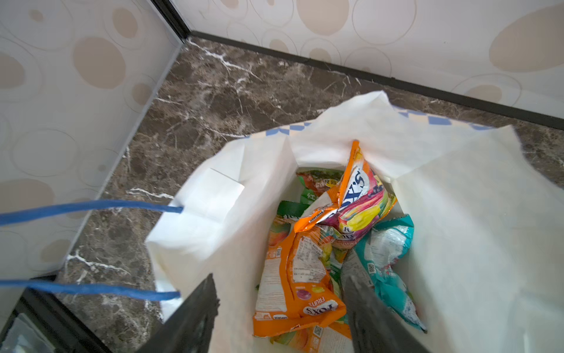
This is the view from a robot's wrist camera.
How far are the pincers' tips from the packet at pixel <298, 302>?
Distance from the claw tips to the packet at pixel <298, 302> is estimated at 171 mm.
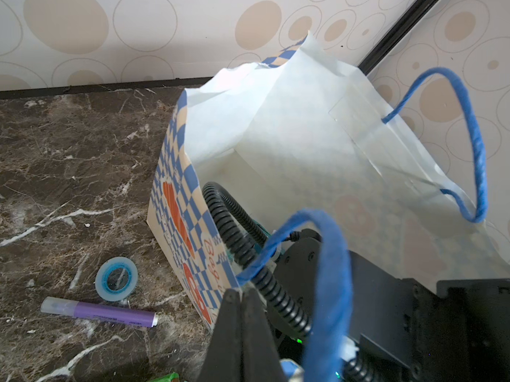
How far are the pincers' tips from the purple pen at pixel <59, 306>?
Distance from the claw tips to the purple pen at pixel <59, 306> is estimated at 309 mm.
